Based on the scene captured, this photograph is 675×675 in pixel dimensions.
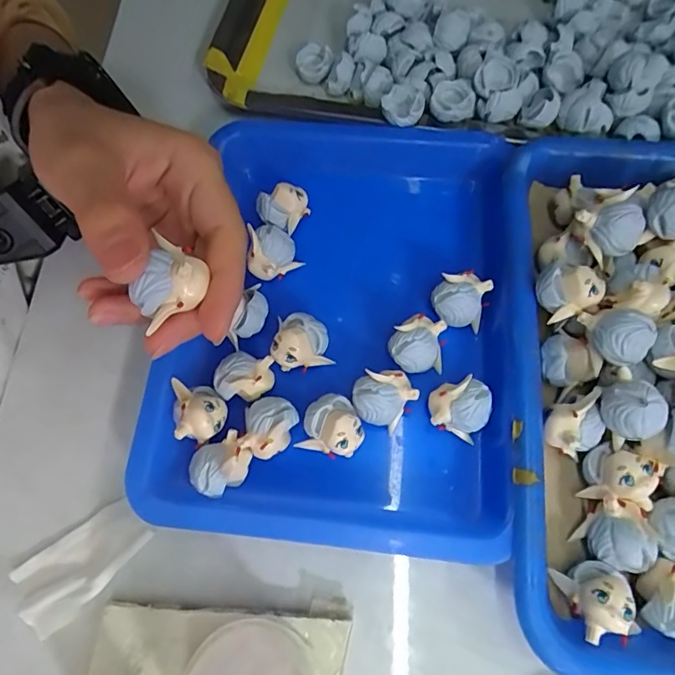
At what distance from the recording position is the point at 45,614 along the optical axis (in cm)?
20.8

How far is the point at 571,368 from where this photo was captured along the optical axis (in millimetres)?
219

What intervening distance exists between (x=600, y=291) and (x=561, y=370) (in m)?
0.04

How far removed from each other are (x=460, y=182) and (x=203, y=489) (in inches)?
8.36

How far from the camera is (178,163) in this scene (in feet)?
0.59

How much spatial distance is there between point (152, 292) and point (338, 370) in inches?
4.44

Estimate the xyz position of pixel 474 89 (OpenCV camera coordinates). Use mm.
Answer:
(77, -140, 268)

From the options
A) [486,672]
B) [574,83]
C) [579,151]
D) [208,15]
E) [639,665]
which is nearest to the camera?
[639,665]

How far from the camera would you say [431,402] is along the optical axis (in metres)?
0.22

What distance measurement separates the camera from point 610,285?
8.59 inches

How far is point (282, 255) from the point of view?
0.821 ft

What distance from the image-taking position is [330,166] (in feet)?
0.93

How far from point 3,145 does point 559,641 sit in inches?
13.64

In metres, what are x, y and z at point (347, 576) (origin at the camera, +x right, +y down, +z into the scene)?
(0.004, 0.108, 0.214)

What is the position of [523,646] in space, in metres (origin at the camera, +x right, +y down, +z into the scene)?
(0.079, 0.131, 0.201)

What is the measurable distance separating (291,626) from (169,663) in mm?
53

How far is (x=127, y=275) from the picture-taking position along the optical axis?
157mm

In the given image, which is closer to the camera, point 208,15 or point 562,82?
point 562,82

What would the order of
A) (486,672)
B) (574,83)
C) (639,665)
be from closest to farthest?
(639,665)
(486,672)
(574,83)

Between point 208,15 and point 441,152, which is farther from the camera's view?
point 208,15

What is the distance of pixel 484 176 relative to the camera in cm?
26.5

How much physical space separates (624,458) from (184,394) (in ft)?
0.64

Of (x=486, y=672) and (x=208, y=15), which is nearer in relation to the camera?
(x=486, y=672)
